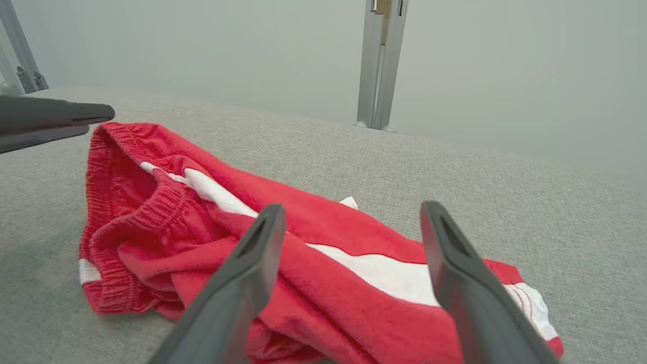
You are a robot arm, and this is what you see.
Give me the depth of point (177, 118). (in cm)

Approx. 45.2 cm

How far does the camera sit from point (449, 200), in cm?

Approx. 32.0 cm

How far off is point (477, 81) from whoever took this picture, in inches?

Approx. 25.7 in

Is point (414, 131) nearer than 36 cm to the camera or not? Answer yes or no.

No

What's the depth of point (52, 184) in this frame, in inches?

Approx. 12.8 in

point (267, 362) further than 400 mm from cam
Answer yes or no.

No

